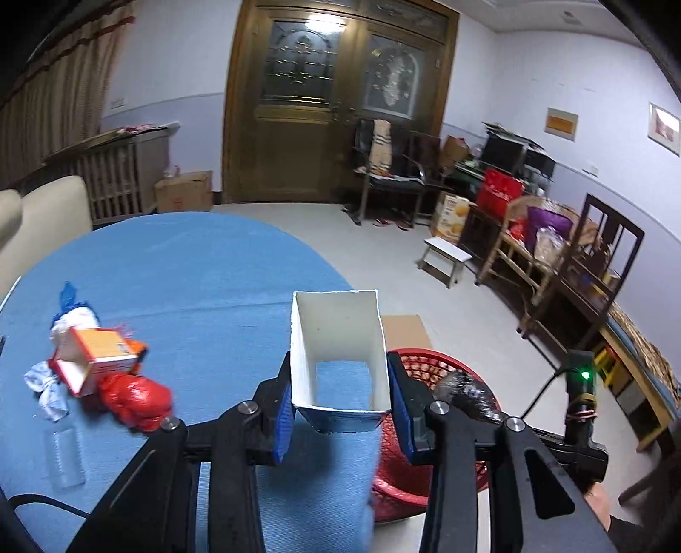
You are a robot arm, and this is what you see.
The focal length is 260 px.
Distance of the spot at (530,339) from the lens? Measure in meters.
around 1.346 m
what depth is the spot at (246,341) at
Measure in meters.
around 0.302 m
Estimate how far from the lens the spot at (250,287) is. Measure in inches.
around 15.2 in
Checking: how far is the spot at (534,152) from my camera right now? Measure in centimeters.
around 158.8 cm
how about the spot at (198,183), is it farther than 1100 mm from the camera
yes
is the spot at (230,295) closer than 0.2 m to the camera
no
